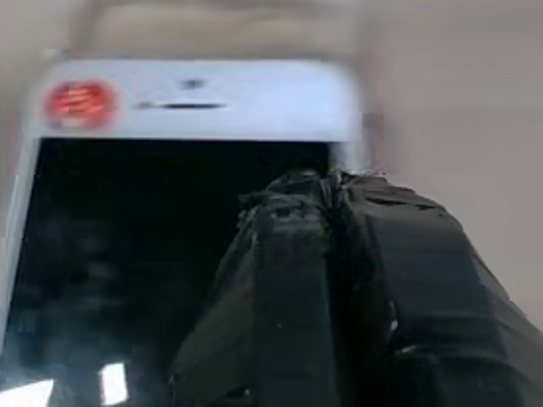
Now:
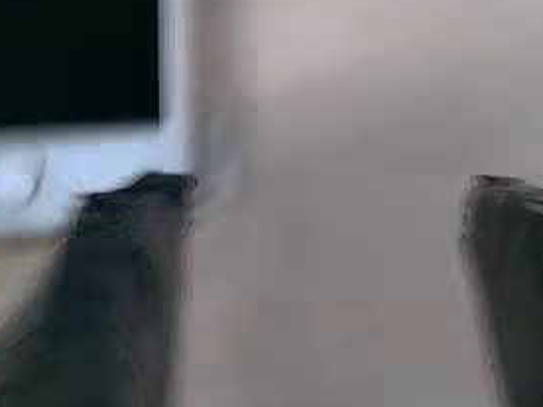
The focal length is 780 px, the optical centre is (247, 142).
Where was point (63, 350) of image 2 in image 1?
on the gripper
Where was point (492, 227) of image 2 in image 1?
on the gripper
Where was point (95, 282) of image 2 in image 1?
on the gripper
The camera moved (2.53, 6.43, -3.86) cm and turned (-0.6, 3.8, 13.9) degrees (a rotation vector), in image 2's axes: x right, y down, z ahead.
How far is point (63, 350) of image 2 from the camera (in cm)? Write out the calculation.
Same point in image 1: it moves with the camera, so can't triangulate
Depth ≈ 6.2 cm
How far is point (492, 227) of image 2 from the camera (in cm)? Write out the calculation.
Same point in image 1: it moves with the camera, so can't triangulate
Depth ≈ 9.2 cm
